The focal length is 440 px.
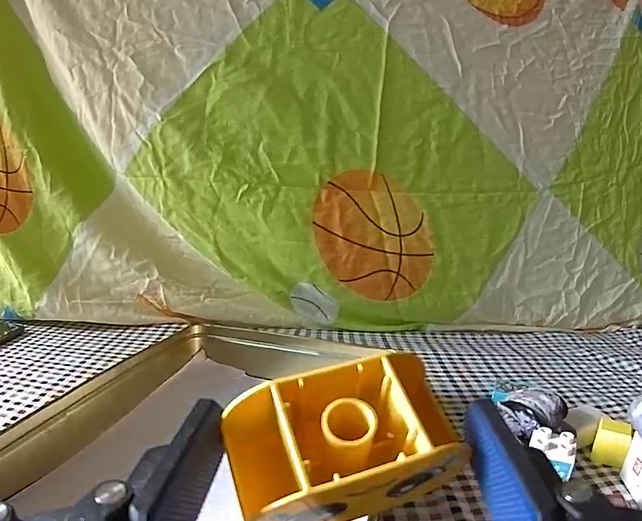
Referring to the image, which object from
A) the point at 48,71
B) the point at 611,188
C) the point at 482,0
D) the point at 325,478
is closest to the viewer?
the point at 325,478

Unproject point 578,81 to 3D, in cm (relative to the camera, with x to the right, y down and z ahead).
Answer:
(37.5, -27.5, 52.0)

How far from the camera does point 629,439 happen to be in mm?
235

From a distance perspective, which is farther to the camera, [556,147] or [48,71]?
[556,147]

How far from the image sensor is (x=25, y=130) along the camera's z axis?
45.4 cm

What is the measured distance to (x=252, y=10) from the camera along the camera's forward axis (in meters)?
0.46

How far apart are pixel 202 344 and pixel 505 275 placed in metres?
0.40

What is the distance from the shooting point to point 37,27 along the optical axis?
16.99 inches

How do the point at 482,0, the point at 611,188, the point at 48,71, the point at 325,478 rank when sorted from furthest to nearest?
1. the point at 611,188
2. the point at 482,0
3. the point at 48,71
4. the point at 325,478

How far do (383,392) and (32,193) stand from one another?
1.812 feet

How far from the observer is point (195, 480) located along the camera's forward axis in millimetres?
87

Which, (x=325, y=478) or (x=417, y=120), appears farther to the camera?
(x=417, y=120)

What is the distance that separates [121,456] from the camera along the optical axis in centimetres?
24.0

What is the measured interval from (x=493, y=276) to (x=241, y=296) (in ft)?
1.09

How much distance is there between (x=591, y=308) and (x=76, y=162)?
0.76 metres

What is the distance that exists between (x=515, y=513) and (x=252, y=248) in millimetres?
469

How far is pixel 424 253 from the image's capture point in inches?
20.89

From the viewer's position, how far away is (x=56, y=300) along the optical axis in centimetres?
49.0

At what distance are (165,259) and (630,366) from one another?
2.015ft

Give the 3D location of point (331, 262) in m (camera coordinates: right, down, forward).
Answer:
(0.013, 0.003, 0.521)

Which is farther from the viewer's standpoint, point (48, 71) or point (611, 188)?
point (611, 188)

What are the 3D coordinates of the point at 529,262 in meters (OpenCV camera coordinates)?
(0.288, 0.000, 0.550)

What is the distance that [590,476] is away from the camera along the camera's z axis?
235 mm
